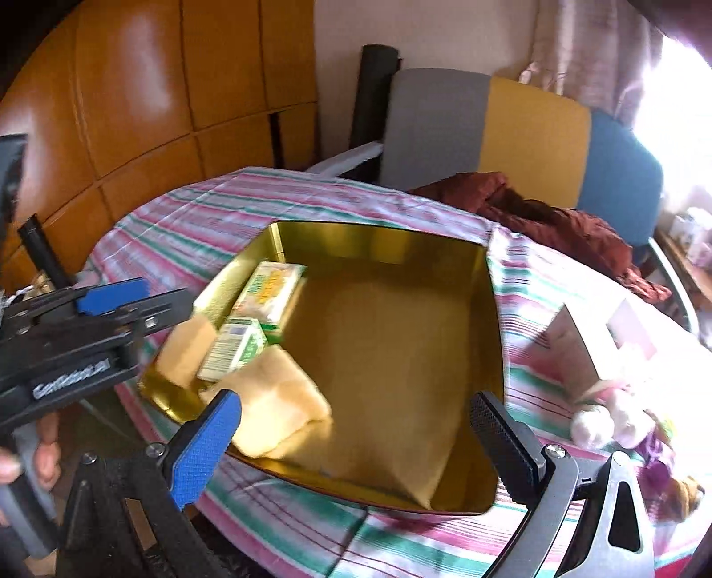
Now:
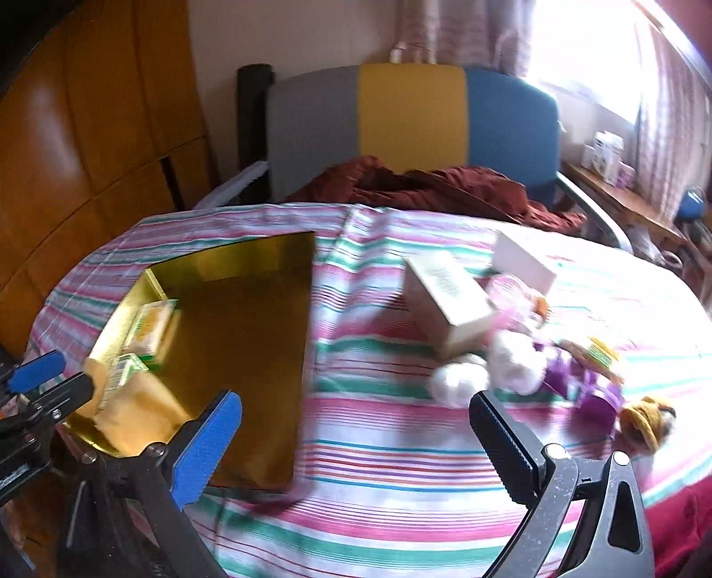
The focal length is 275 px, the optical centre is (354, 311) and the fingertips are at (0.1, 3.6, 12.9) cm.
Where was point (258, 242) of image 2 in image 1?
[410, 234]
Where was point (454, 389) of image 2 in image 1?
[593, 435]
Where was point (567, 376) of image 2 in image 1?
[648, 441]
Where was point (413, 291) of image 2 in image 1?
[567, 335]
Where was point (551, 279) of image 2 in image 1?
[653, 354]
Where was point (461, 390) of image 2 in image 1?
[596, 437]
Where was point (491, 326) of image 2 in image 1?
[614, 385]
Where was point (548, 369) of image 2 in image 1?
[647, 434]
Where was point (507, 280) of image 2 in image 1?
[633, 348]
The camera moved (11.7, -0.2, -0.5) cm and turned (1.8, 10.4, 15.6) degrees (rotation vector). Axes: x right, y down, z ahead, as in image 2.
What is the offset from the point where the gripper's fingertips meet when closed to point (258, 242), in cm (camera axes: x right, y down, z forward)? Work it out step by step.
Same point in image 1: (410, 234)
Lens distortion: too large to triangulate
Depth by eye ~ 32.4 cm
Right of the camera ~ -12.2 cm
Down from the camera ~ -8.7 cm
From the fingertips = (right, down, depth) - fingertips = (-12.2, -8.7, 32.4) - (0.1, 3.6, 12.9) = (-12.3, -12.3, 19.5) cm
Would closing now pinch that exact spot? no
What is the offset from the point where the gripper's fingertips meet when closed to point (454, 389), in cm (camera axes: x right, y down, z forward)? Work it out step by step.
Same point in image 1: (593, 435)
Lens distortion: too large to triangulate
Depth by eye ~ 18.4 cm
Right of the camera ~ 7.2 cm
Down from the camera ~ 5.7 cm
From the fingertips = (right, down, depth) - fingertips = (7.2, 5.7, 18.4) - (0.1, 3.6, 12.9) = (7.1, 2.1, 5.5) cm
Would closing now pinch that exact spot? no
